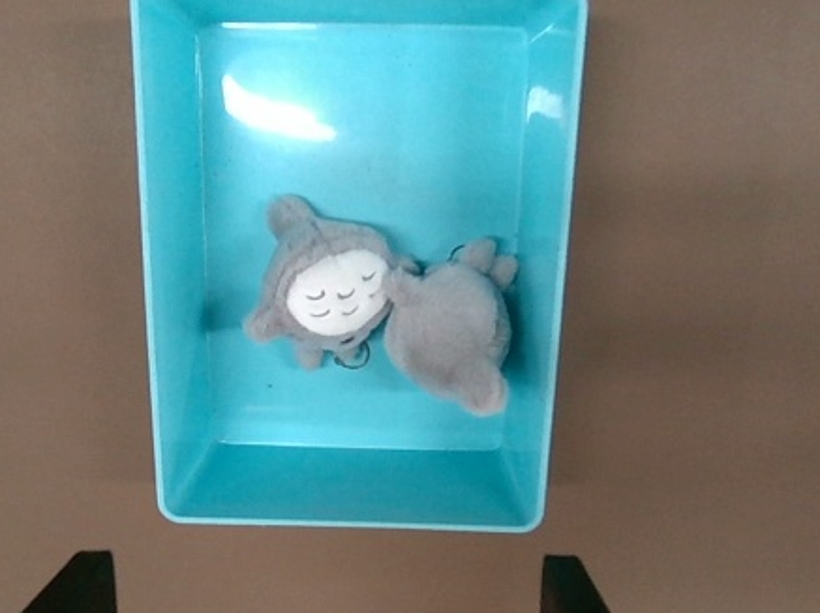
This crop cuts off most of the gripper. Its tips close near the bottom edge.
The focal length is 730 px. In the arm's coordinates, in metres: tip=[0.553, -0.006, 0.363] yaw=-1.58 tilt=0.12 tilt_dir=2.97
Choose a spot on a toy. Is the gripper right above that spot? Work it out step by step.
Toy: pixel (376, 315)
Spot straight below the gripper: (367, 320)
Gap right in the image: about 0.006 m
Gap up in the image: about 0.001 m
Image right, in the arm's axes = (cos(yaw), sin(yaw)) = (cos(-1.58), sin(-1.58)) = (-0.009, -1.000)
Image up, in the arm's axes = (-sin(yaw), cos(yaw)) = (1.000, -0.009)
Move = gap right * image right + gap up * image up = 0.006 * (-0.009, -1.000) + 0.001 * (1.000, -0.009) = (0.001, -0.006) m
Goal = tip + move = (0.553, -0.006) + (0.001, -0.006) = (0.554, -0.012) m
Distance to move = sqrt(0.001^2 + (-0.006)^2) = 0.006 m
Lined up (within 0.02 m)? 0.006 < 0.02, so yes
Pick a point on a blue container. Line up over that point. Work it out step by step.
Blue container: pixel (154, 242)
Spot straight below the gripper: (367, 320)
Gap right in the image: about -0.122 m
Gap up in the image: about 0.056 m
Image right, in the arm's axes = (cos(yaw), sin(yaw)) = (cos(-1.58), sin(-1.58)) = (-0.009, -1.000)
Image up, in the arm's axes = (-sin(yaw), cos(yaw)) = (1.000, -0.009)
Move = gap right * image right + gap up * image up = -0.122 * (-0.009, -1.000) + 0.056 * (1.000, -0.009) = (0.057, 0.121) m
Goal = tip + move = (0.553, -0.006) + (0.057, 0.121) = (0.610, 0.115) m
Distance to move = sqrt(0.057^2 + 0.121^2) = 0.134 m
Already lined up (within 0.02 m)? 0.134 >= 0.02, so no
